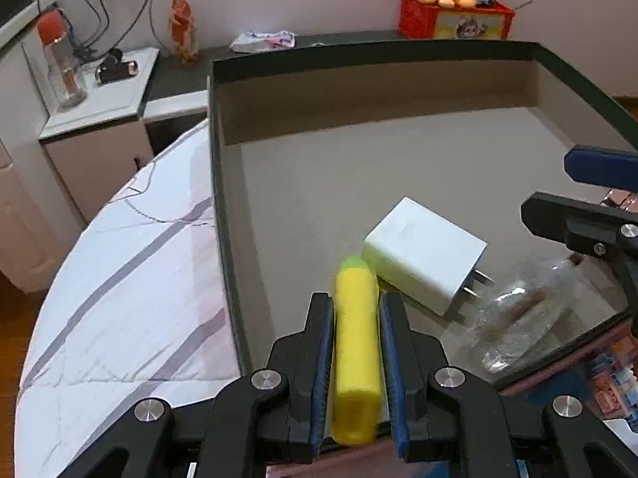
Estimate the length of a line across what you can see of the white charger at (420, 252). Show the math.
True span ≈ 4.9 cm
Opposite edges: (378, 225), (465, 281)
Span in the image = √((465 - 378)² + (281 - 225)²) = 103 px
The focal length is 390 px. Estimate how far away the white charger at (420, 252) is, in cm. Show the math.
Depth = focal length · true span / span in the image = 390 · 4.9 / 103 = 18.6 cm
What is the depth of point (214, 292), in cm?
18.2
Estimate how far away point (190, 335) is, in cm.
16.4
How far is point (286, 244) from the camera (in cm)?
20.2
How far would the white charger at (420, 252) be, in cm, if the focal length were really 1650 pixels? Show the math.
Depth = focal length · true span / span in the image = 1650 · 4.9 / 103 = 78.5 cm
